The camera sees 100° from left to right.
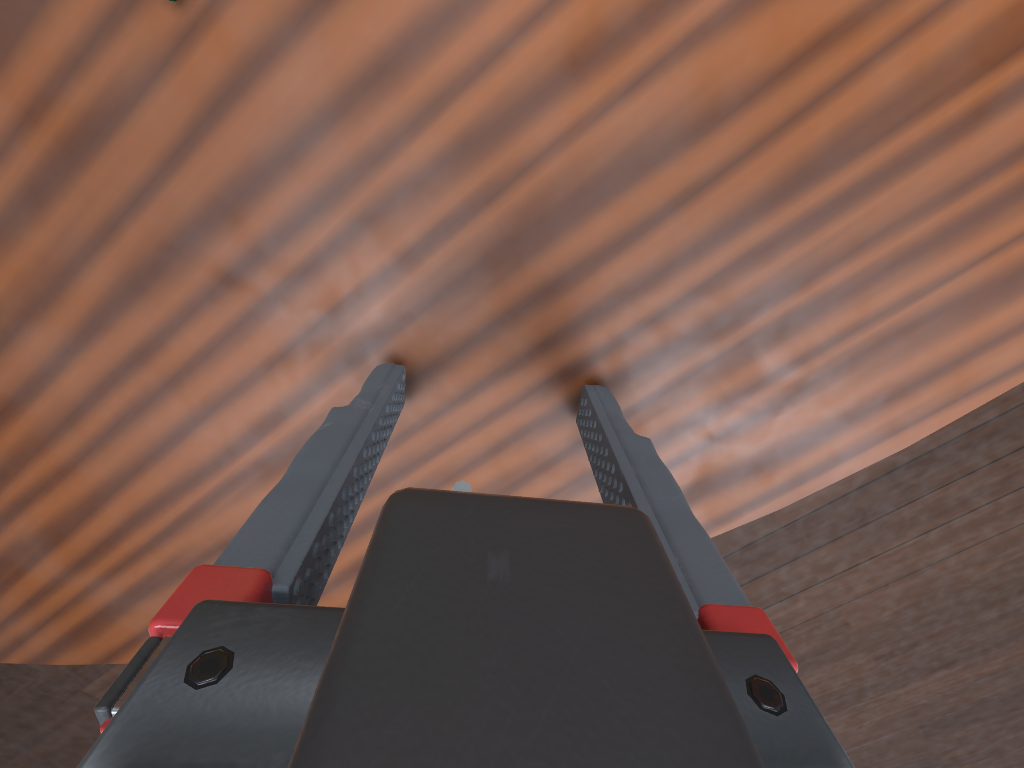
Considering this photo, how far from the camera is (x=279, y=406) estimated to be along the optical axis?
0.172 metres

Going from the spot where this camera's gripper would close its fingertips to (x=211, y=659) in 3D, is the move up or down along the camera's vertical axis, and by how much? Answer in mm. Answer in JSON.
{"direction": "down", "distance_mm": 28}

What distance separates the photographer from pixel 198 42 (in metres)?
0.123

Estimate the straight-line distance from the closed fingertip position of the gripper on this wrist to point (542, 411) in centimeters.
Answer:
2.2

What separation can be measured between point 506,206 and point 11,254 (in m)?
0.169

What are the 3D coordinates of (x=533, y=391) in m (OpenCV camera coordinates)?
(0.009, 0.003, 0.171)

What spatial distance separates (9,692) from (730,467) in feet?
8.016

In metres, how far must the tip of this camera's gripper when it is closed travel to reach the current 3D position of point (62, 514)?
0.203

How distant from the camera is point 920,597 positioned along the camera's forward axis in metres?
1.343

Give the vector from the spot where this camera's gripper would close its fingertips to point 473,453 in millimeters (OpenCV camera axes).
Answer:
(-9, 26, 14)

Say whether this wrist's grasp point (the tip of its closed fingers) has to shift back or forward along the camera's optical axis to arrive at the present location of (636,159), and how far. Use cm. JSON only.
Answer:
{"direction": "back", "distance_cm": 3.1}

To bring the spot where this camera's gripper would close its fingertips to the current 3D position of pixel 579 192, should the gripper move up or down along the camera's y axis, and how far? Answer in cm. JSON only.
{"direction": "up", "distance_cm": 6.7}

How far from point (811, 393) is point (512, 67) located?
0.529ft

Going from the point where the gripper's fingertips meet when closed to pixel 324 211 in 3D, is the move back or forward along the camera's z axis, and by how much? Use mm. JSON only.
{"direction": "back", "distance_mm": 26}

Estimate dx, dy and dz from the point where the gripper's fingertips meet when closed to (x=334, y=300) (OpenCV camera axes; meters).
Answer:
(-0.057, -0.034, -0.014)

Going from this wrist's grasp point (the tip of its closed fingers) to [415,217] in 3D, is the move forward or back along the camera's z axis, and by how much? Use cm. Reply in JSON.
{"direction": "back", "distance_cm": 2.5}

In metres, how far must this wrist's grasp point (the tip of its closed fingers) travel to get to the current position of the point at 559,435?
0.034

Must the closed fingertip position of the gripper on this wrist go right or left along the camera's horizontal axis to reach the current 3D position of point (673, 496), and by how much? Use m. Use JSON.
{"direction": "right", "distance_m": 0.047}

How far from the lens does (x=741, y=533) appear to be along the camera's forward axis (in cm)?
122.2

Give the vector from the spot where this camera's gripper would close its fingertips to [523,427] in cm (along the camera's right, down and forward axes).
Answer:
(1.2, 1.4, 0.9)
